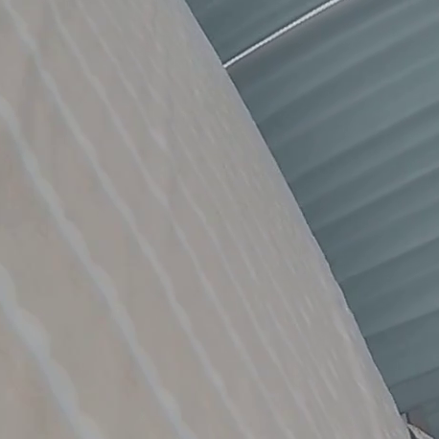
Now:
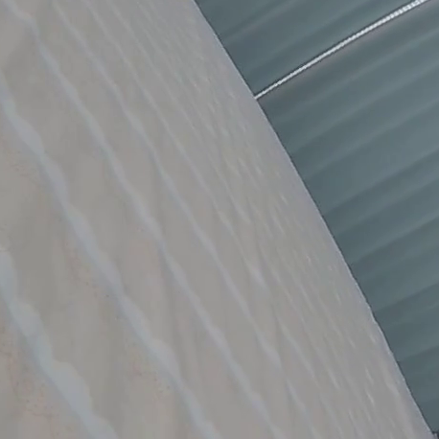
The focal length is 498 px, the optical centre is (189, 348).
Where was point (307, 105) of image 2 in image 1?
[277, 74]
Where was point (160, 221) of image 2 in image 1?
[44, 43]
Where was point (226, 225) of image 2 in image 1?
[132, 89]
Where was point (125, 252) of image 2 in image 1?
out of view
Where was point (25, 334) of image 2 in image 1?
out of view
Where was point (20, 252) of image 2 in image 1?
out of view
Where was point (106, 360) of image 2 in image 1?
out of view
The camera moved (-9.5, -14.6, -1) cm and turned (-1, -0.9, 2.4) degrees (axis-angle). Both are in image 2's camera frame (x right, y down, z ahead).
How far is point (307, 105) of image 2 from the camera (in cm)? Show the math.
Same point in image 1: (277, 74)
Lens distortion: too large to triangulate
Depth ≈ 138.1 cm
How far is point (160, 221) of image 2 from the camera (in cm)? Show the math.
Same point in image 1: (44, 43)
Lens distortion: too large to triangulate
Depth ≈ 34.5 cm
